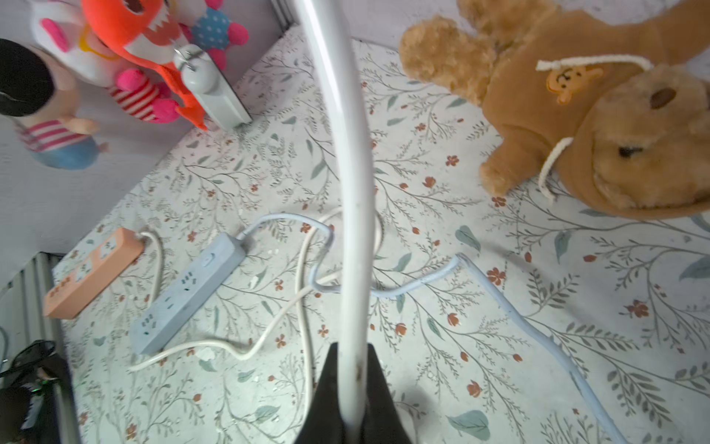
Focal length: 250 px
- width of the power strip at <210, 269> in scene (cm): 5.1
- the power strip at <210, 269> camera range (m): 0.340
